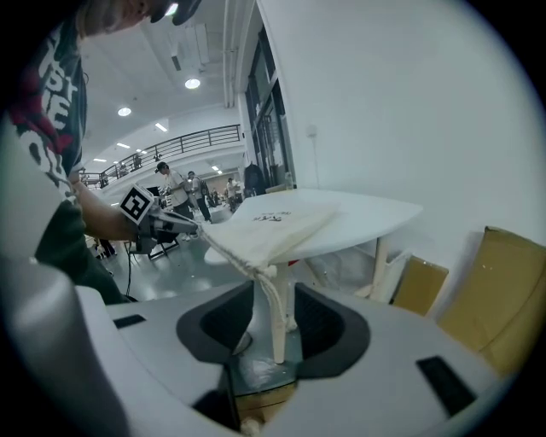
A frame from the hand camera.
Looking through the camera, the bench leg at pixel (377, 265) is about 36.1 centimeters away.
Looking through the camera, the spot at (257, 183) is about 385.9 centimeters away.
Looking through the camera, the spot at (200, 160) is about 504.9 centimeters away.
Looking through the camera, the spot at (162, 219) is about 23.9 centimeters away.
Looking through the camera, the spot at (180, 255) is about 212.3 centimeters away.
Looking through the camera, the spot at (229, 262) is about 19.2 centimeters away.
